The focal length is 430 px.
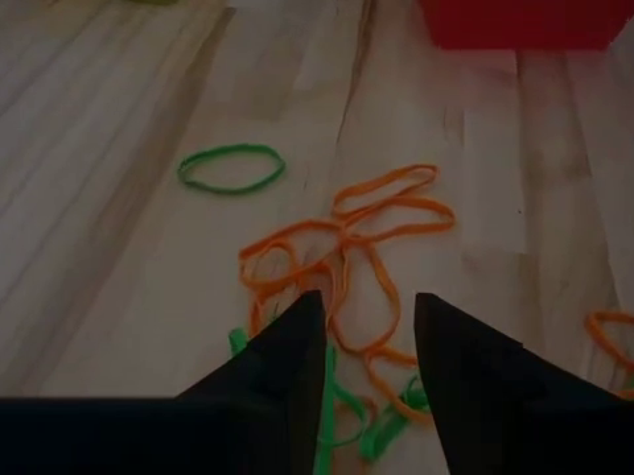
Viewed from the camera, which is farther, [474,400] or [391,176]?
[391,176]

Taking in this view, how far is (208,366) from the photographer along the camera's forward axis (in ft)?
0.735

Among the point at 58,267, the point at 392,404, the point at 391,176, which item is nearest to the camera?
the point at 392,404

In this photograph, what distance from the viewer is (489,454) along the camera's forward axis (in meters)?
0.066

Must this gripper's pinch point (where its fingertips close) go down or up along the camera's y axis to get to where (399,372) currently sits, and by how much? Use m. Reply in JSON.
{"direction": "down", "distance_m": 0.050}

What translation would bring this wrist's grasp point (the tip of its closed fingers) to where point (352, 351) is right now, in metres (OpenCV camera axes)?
(0.004, 0.040, 0.117)

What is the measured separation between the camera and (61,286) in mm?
252

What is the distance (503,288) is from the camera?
0.246 m

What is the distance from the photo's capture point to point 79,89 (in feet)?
1.155

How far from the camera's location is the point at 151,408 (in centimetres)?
3.6

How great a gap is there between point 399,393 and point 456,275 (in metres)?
0.080

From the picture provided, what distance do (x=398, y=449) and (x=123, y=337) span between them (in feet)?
0.505

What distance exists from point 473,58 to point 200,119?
24.1 cm

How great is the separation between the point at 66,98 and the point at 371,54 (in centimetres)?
25.4

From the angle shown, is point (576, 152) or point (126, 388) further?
point (576, 152)

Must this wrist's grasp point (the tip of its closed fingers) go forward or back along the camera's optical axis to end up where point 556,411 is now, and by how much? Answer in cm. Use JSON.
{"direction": "back", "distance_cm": 5.8}

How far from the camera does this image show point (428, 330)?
3.65 inches

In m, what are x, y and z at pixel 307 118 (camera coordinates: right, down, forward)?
(-0.007, -0.092, 0.330)

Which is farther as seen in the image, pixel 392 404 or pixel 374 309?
pixel 374 309

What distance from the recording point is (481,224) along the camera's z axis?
0.271 m

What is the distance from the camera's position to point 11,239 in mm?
271

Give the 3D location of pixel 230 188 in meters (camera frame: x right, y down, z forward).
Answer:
(-0.058, -0.033, 0.291)

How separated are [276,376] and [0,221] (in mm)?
291

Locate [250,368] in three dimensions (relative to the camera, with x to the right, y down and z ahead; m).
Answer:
(-0.010, 0.020, 0.067)

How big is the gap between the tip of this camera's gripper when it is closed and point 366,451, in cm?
12.0

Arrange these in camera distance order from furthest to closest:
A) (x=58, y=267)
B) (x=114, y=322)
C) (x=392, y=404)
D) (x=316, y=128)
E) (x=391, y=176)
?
(x=316, y=128) → (x=391, y=176) → (x=58, y=267) → (x=114, y=322) → (x=392, y=404)

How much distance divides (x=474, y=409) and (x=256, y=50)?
373mm
